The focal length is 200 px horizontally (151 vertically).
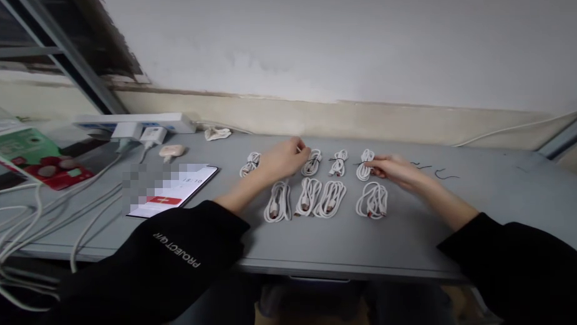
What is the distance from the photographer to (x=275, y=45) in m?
0.405

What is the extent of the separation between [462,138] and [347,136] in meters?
0.313

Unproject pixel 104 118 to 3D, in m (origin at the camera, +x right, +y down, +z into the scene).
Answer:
(-0.429, -0.138, 0.526)

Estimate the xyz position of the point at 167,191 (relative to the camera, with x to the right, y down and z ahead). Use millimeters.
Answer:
(-198, 63, 359)

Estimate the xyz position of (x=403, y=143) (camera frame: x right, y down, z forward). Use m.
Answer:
(0.333, -0.074, 0.526)

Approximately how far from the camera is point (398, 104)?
43.8 cm

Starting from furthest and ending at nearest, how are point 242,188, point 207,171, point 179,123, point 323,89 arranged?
point 179,123 → point 323,89 → point 207,171 → point 242,188

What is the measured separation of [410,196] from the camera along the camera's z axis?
337 mm

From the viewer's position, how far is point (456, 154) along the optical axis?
1.518 ft

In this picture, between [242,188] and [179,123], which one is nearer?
[242,188]

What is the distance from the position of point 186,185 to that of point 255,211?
0.146 m

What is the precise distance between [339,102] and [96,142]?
2.060 feet

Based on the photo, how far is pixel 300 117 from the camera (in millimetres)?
510

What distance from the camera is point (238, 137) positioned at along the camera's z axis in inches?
21.33

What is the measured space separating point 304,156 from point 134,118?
1.471 feet

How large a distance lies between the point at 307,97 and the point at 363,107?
0.139 meters

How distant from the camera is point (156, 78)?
1.614 ft

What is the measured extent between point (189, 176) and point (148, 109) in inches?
13.00

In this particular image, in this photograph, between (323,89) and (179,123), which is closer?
(323,89)

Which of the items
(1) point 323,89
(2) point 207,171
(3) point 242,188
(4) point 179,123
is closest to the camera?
(3) point 242,188

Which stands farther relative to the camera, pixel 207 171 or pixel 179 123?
pixel 179 123

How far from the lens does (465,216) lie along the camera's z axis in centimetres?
23.1

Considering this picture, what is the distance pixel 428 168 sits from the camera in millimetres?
390
